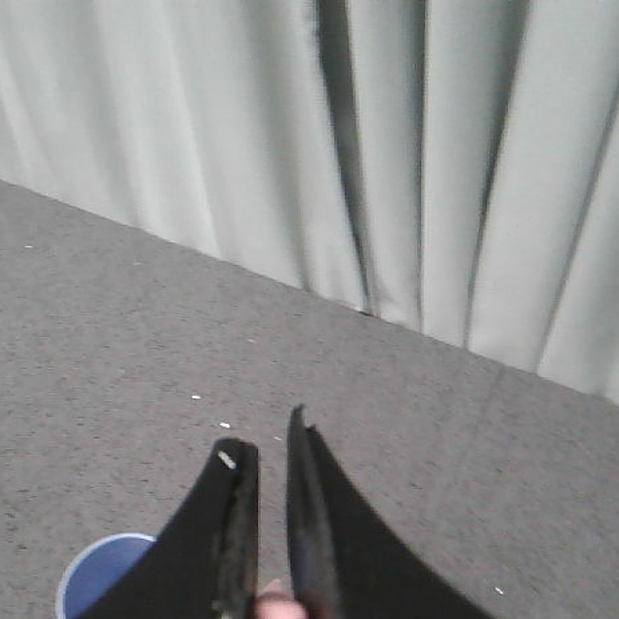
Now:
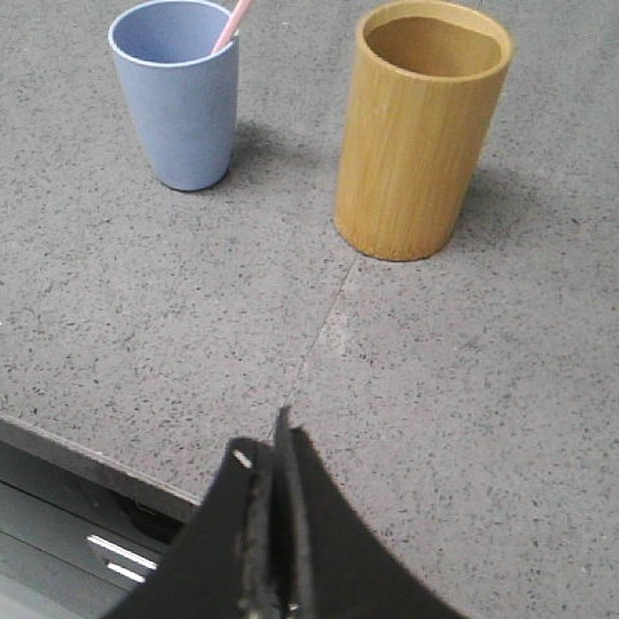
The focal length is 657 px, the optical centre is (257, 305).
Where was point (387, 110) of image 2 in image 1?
out of view
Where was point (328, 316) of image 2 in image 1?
out of view
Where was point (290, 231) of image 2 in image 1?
out of view
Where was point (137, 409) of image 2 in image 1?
out of view
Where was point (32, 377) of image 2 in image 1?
out of view
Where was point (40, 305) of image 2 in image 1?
out of view
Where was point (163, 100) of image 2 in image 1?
out of view
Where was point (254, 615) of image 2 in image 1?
on the gripper
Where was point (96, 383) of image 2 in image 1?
out of view
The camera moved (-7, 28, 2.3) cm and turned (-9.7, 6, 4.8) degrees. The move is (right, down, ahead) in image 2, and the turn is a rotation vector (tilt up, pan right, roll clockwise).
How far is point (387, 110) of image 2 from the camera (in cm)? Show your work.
Match in image 1: out of view, so can't triangulate
Depth ≈ 34.2 cm
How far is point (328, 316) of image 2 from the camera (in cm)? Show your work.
Match in image 1: out of view, so can't triangulate
Depth ≈ 39.6 cm
